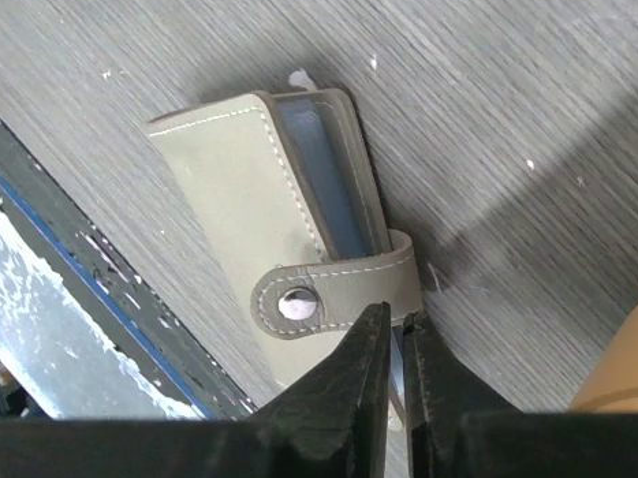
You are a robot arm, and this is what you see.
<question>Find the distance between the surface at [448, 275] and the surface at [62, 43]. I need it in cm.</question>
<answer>~18.2 cm</answer>
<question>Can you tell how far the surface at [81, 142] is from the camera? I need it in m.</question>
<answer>I'd say 0.286 m.</answer>
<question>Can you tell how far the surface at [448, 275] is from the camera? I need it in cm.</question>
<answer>I'd estimate 16.1 cm.</answer>
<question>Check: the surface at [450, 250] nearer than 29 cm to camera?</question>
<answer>yep</answer>
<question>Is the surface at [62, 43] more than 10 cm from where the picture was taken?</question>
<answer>yep</answer>
